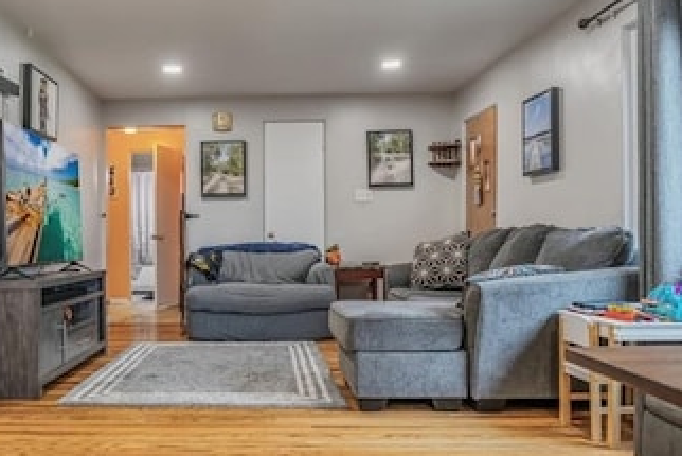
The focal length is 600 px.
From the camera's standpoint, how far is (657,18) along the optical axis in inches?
120

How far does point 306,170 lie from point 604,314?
401 cm

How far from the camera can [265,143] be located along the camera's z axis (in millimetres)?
6311

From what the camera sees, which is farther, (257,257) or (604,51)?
(257,257)

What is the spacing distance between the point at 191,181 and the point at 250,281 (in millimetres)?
1385

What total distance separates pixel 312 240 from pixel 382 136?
1319mm

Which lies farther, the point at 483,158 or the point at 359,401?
the point at 483,158

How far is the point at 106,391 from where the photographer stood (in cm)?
324

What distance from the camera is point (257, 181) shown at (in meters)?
6.31

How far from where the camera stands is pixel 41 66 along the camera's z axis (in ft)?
13.9

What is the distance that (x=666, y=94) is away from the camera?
3007 mm

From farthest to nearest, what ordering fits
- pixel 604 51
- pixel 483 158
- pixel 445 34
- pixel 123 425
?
pixel 483 158, pixel 445 34, pixel 604 51, pixel 123 425

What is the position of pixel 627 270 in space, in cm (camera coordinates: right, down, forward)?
(141, 22, 332)

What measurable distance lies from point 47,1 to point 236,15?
3.91 feet

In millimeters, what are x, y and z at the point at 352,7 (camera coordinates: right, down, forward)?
(45, -1413, 3937)

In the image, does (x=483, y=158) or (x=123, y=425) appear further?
(x=483, y=158)

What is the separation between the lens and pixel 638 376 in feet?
2.47

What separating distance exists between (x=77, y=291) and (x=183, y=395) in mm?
1246

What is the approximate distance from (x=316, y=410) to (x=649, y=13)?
2.47 metres

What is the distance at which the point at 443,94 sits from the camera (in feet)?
21.6

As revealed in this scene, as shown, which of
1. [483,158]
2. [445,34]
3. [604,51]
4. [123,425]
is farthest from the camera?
[483,158]

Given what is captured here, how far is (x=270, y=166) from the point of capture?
6302mm

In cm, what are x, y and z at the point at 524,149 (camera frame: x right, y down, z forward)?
(132, -58, 478)
